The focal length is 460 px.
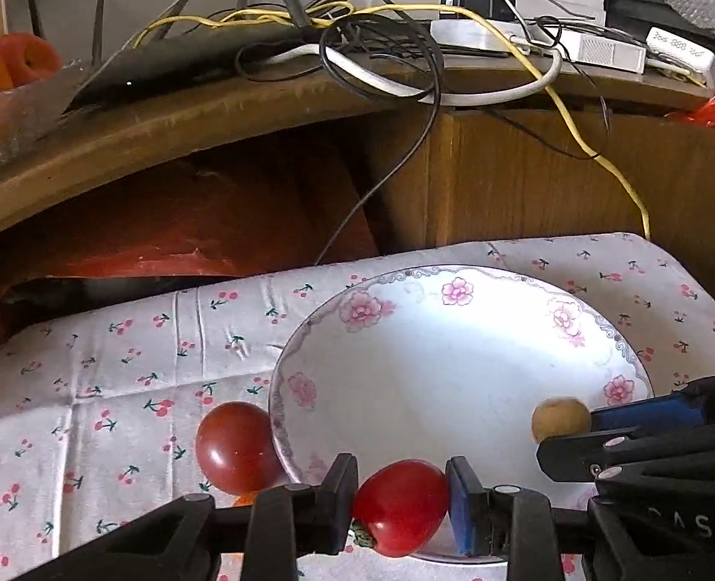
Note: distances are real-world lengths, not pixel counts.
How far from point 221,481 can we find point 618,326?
253 mm

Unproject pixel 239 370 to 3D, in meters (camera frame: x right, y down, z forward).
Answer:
(-0.069, 0.045, 0.258)

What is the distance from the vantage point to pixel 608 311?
0.277 meters

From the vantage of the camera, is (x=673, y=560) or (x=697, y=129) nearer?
(x=673, y=560)

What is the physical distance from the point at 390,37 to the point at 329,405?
0.269m

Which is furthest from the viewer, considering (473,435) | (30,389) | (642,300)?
(642,300)

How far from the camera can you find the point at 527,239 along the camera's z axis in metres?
0.334

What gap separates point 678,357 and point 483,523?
222 millimetres

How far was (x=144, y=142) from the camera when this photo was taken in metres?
0.213

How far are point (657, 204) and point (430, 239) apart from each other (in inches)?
8.96

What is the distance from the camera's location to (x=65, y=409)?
0.235 metres

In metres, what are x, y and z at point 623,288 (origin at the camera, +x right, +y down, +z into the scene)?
(0.191, -0.007, 0.293)

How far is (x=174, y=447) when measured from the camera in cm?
21.5

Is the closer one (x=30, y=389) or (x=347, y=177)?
(x=30, y=389)

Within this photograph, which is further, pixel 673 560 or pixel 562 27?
pixel 562 27

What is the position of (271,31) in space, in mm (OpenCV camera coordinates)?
(-76, -220, 339)

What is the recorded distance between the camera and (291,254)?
351mm

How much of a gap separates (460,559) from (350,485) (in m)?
0.049

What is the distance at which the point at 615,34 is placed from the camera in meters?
0.400

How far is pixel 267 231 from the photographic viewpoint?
0.348 m

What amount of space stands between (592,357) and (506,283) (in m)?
0.069

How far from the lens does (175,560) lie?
64 mm

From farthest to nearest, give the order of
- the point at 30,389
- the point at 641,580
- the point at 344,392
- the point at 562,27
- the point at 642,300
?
the point at 562,27 → the point at 642,300 → the point at 30,389 → the point at 344,392 → the point at 641,580
